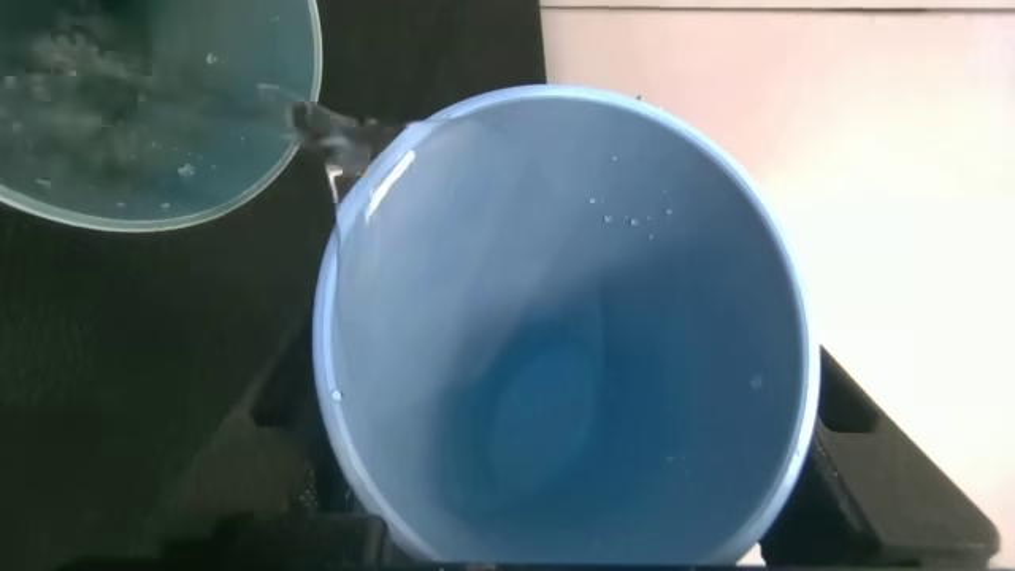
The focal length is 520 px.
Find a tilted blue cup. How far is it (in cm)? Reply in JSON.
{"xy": [565, 324], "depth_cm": 12.6}
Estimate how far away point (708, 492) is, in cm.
8.5
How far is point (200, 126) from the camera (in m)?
0.13
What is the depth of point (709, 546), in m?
0.07
